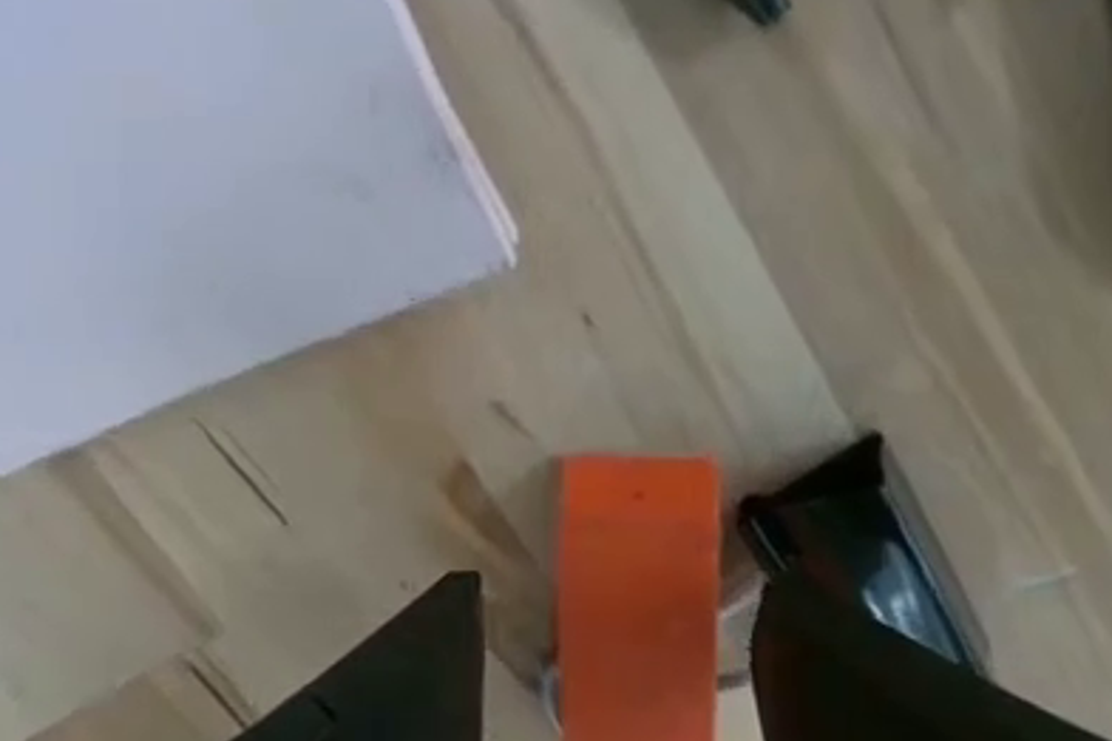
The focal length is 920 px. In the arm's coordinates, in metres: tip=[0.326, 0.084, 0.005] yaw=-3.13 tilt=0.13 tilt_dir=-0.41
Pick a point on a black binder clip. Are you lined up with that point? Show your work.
Black binder clip: pixel (849, 549)
Going straight down, the gripper lands at: (634, 594)
Error right in the picture ≈ 0.025 m
Error up in the picture ≈ 0.006 m
Picture right, in the arm's axes = (cos(yaw), sin(yaw)) = (cos(-3.13), sin(-3.13)) = (-1.000, -0.012)
Picture up, in the arm's axes = (-sin(yaw), cos(yaw)) = (0.012, -1.000)
Move = error right × picture right + error up × picture up = 0.025 × (-1.000, -0.012) + 0.006 × (0.012, -1.000) = (-0.025, -0.006) m
Target = tip + move = (0.326, 0.084) + (-0.025, -0.006) = (0.301, 0.078) m
Length of the move = √((-0.025)² + (-0.006)²) = 0.026 m
Lined up (within 0.02 m)? 0.026 ≥ 0.02, so no
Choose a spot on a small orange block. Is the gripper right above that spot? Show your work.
Small orange block: pixel (642, 643)
Going straight down, the gripper lands at: (634, 594)
Error right in the picture ≈ 0.001 m
Error up in the picture ≈ -0.007 m
Picture right, in the arm's axes = (cos(yaw), sin(yaw)) = (cos(-3.13), sin(-3.13)) = (-1.000, -0.012)
Picture up, in the arm's axes = (-sin(yaw), cos(yaw)) = (0.012, -1.000)
Move = error right × picture right + error up × picture up = 0.001 × (-1.000, -0.012) + (-0.007) × (0.012, -1.000) = (-0.001, 0.007) m
Target = tip + move = (0.326, 0.084) + (-0.001, 0.007) = (0.325, 0.091) m
Length of the move = √((-0.001)² + 0.007²) = 0.007 m
Lined up (within 0.02 m)? 0.007 < 0.02, so yes
